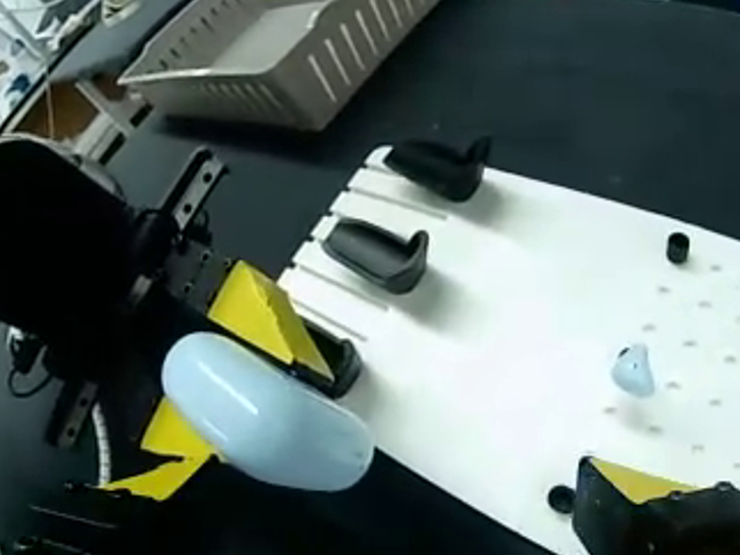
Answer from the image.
Judging by eye, the black stands are 23.2 centimetres from the camera.
The real-world width of the black stands is close to 2.9 centimetres.
